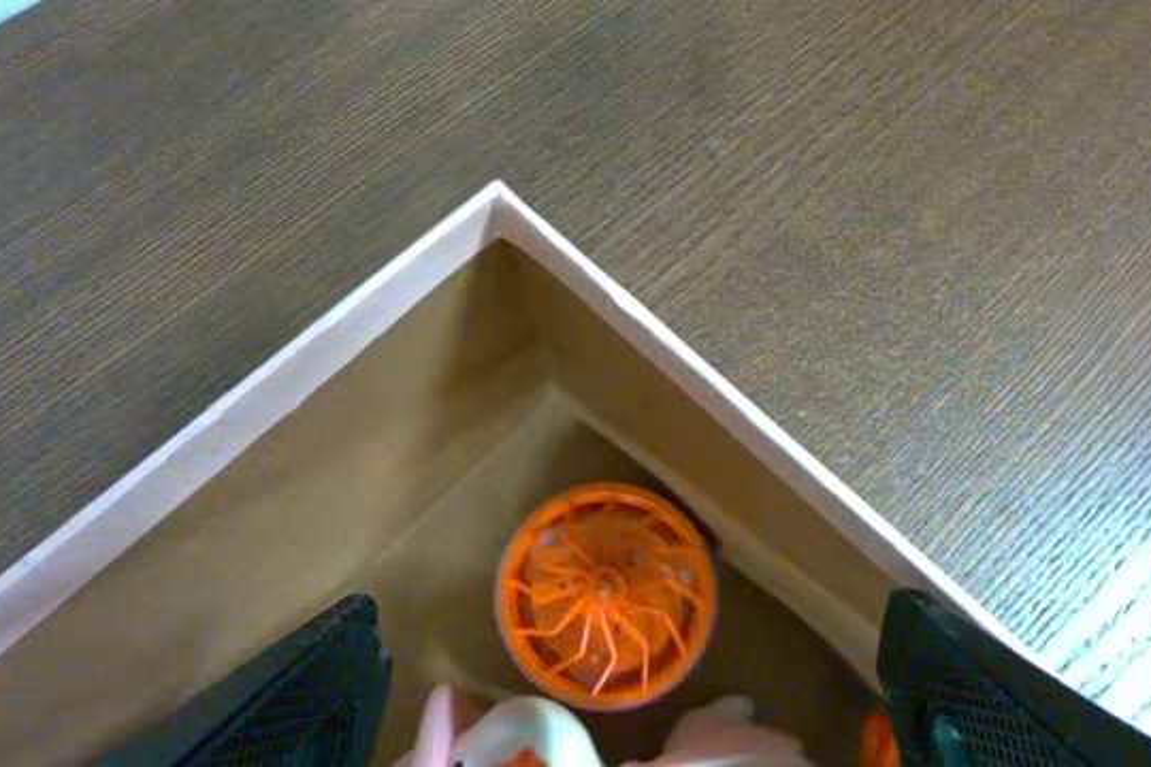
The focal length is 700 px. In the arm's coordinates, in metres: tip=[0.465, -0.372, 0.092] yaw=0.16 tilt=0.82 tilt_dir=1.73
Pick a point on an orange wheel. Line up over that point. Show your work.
Orange wheel: at (606, 589)
Going straight down, the gripper lands at: (637, 638)
Error right in the picture ≈ -0.006 m
Error up in the picture ≈ 0.010 m
Picture right, in the arm's axes = (cos(yaw), sin(yaw)) = (cos(0.16), sin(0.16)) = (0.987, 0.159)
Picture up, in the arm's axes = (-sin(yaw), cos(yaw)) = (-0.159, 0.987)
Move = error right · picture right + error up · picture up = -0.006 · (0.987, 0.159) + 0.010 · (-0.159, 0.987) = (-0.008, 0.009) m
Goal = tip + move = (0.465, -0.372) + (-0.008, 0.009) = (0.457, -0.363) m
Length of the move = √((-0.008)² + 0.009²) = 0.012 m
Lined up to begin with (within 0.02 m)? 0.012 < 0.02, so yes
